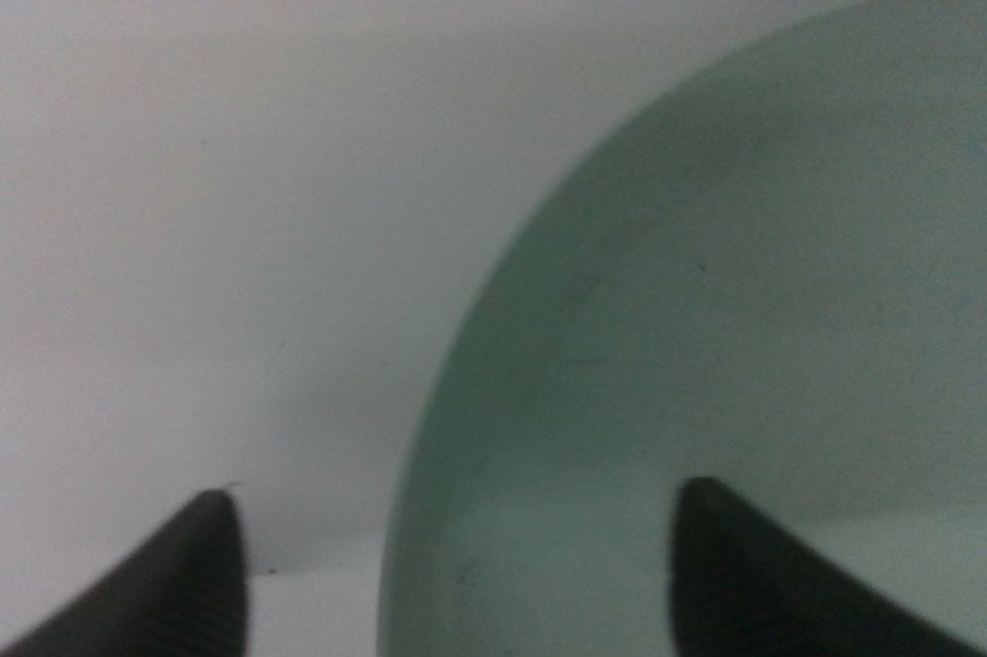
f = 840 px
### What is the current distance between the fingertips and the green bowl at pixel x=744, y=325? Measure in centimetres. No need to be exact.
6

